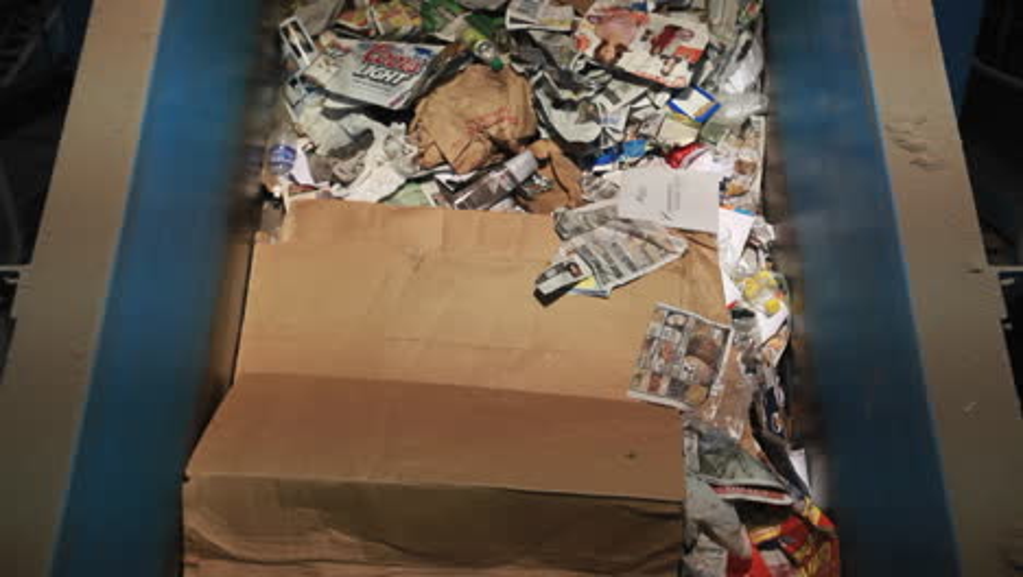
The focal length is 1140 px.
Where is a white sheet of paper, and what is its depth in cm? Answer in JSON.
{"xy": [669, 197], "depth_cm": 256.0}
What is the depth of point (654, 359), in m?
2.344
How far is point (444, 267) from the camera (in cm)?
240.8
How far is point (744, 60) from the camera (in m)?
2.747
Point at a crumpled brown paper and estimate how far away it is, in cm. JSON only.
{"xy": [473, 119], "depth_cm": 263.4}
